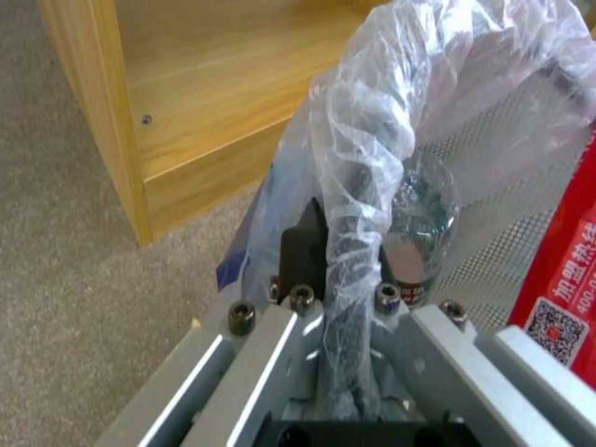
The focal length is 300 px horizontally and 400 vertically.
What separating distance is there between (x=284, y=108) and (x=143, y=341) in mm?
290

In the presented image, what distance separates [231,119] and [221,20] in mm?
185

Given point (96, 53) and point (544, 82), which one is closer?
point (544, 82)

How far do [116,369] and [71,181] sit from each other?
21.7cm

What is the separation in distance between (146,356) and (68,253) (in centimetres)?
14.3

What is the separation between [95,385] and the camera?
0.317 m

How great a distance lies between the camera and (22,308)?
33.2cm

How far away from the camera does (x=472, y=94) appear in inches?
6.65

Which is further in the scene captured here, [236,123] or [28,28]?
[28,28]

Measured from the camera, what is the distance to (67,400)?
0.305 metres

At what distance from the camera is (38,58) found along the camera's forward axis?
1.642ft

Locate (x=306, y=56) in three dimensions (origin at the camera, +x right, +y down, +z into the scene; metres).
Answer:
(0.016, -0.216, 0.515)

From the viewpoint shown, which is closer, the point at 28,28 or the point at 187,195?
the point at 187,195

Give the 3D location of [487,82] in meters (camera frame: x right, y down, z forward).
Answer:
(0.104, -0.058, 0.164)

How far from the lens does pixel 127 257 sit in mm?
386

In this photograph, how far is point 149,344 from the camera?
1.136 ft

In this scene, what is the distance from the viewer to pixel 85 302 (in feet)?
1.149
